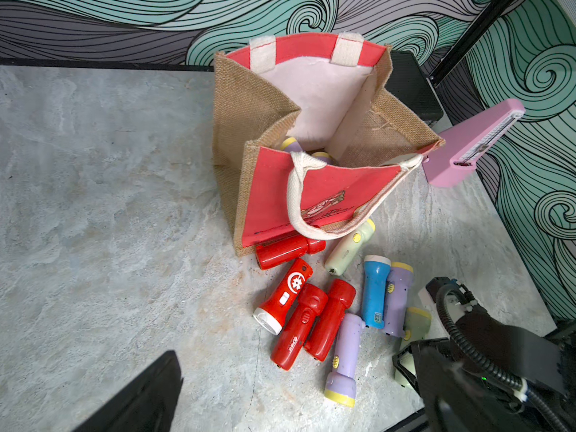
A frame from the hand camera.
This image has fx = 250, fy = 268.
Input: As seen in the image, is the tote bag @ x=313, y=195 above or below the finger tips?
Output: above
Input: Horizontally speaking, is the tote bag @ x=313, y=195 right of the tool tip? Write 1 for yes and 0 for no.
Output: 1
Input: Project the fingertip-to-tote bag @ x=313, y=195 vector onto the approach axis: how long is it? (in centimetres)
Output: 21.1
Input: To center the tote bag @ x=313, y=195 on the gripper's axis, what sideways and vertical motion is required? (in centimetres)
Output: 1.8 to the right / 2.2 down
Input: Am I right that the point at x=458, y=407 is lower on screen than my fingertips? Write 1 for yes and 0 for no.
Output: 1
